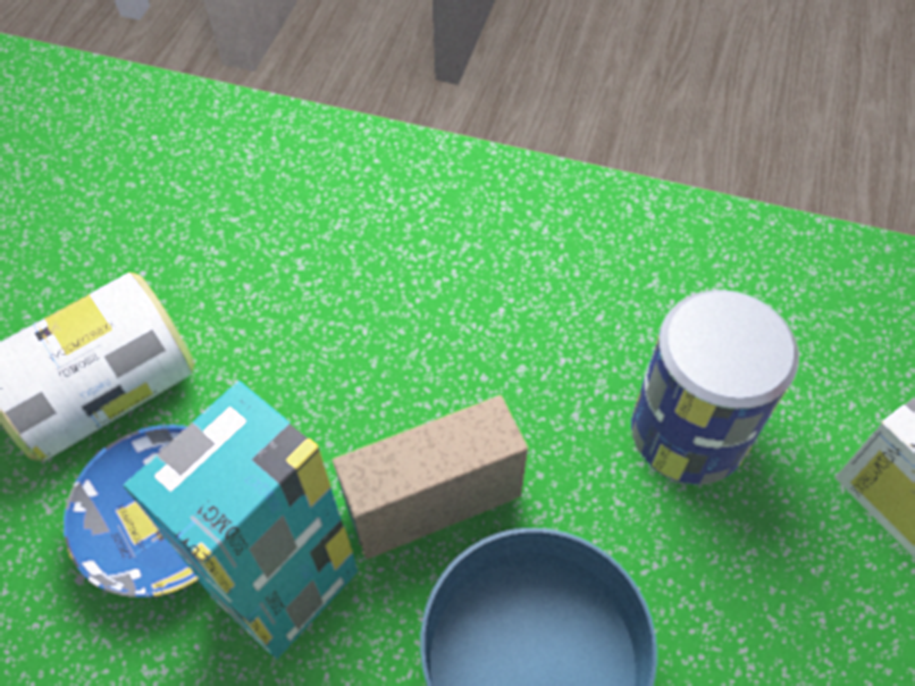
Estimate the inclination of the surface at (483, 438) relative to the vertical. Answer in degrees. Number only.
90

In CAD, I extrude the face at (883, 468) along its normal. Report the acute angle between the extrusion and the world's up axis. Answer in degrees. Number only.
90

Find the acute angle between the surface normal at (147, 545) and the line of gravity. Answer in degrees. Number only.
0

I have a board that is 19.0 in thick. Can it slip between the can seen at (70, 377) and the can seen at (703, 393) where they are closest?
No.

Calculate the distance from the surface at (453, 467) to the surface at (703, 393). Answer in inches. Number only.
5.4

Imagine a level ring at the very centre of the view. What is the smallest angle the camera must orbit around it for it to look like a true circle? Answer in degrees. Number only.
31

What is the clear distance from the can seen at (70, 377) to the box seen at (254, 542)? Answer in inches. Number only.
4.4

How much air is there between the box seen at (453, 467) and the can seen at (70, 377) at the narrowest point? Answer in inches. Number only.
5.0

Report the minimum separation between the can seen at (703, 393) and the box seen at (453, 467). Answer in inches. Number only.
3.1

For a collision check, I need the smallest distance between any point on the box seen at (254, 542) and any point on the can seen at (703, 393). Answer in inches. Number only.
7.4

